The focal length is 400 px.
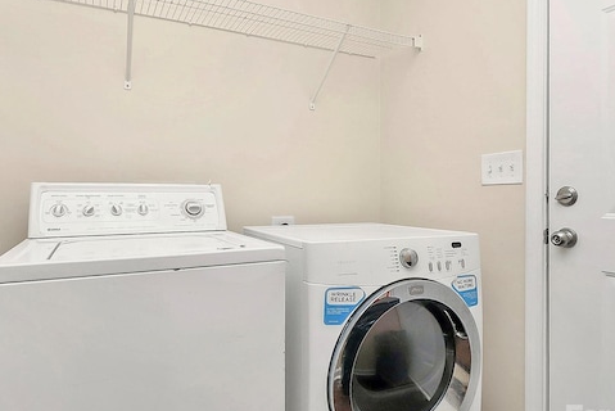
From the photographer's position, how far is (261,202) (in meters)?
1.92

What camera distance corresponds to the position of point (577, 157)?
1.37 meters

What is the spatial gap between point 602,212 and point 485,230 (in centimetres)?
42

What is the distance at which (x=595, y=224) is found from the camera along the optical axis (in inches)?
52.5

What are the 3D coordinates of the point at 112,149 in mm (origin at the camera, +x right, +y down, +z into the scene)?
(-801, -229, 1609)

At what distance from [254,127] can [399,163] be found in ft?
2.55

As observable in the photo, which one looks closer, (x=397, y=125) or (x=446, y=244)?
(x=446, y=244)

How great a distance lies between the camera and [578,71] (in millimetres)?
1367

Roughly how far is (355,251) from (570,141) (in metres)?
0.83

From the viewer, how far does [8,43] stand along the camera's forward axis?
4.72 feet

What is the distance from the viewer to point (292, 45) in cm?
200

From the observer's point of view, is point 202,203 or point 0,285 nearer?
point 0,285

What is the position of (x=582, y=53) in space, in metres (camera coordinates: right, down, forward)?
(0.89, -0.49, 1.36)

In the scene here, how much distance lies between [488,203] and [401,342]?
2.26ft

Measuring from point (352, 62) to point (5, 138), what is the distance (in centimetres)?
163

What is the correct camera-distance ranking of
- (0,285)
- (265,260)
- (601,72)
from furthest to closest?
(601,72) > (265,260) > (0,285)

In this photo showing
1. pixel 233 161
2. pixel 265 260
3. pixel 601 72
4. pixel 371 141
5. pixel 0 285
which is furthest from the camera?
pixel 371 141

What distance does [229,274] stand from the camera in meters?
1.02

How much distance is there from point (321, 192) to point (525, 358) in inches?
44.2

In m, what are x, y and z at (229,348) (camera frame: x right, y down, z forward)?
(-0.20, 0.36, 1.01)

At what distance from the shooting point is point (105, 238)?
130 cm

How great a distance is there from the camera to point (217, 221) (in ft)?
5.14

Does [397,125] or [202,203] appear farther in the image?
[397,125]
